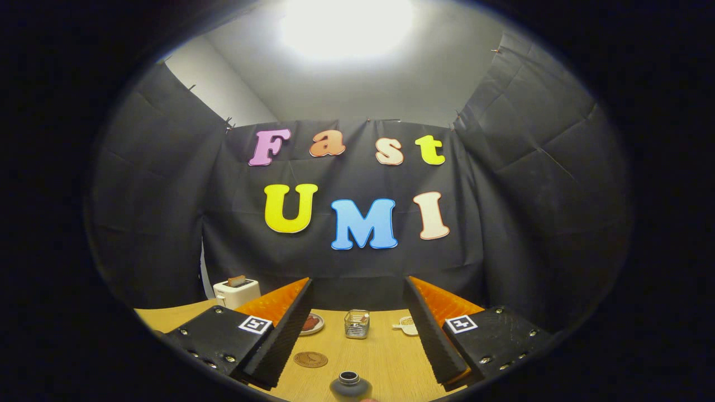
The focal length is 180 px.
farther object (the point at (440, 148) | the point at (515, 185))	the point at (440, 148)
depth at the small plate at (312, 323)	19.8 inches
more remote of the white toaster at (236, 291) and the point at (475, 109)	the point at (475, 109)
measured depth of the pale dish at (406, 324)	20.0 inches
